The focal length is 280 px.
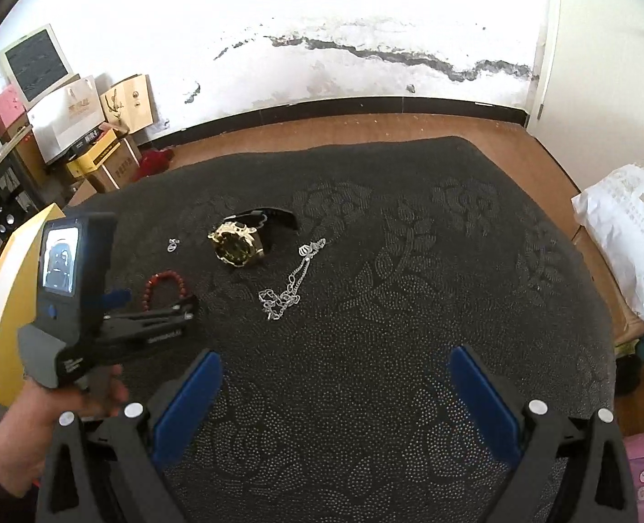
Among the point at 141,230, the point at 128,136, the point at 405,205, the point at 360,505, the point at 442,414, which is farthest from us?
the point at 128,136

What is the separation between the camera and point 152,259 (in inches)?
11.97

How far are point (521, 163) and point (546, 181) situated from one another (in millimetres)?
151

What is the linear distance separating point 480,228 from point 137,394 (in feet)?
1.285

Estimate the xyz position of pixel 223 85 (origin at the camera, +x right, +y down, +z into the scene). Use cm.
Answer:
(-55.3, -97.0, 124.4)

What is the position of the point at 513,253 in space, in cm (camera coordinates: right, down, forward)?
(19.8, -1.1, 24.0)

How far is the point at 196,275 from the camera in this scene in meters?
0.277

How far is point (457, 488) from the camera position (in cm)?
12.9

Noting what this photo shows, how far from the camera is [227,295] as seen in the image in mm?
257

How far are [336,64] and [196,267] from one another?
135.7cm

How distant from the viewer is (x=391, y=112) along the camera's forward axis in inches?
53.40

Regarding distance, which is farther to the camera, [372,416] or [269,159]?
[269,159]

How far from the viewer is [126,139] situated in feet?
3.872

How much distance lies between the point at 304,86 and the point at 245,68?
0.341m

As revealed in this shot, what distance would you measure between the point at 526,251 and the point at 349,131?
1.220m

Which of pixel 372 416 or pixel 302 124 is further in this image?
pixel 302 124

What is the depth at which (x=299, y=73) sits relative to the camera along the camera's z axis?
1211 millimetres

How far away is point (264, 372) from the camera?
0.207 m

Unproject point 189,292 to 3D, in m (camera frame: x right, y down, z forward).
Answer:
(-0.138, 0.031, 0.266)

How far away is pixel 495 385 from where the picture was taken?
7.0cm

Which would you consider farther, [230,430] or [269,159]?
[269,159]

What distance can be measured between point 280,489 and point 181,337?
0.480 ft

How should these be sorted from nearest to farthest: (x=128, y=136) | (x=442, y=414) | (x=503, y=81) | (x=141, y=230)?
(x=442, y=414) < (x=141, y=230) < (x=503, y=81) < (x=128, y=136)
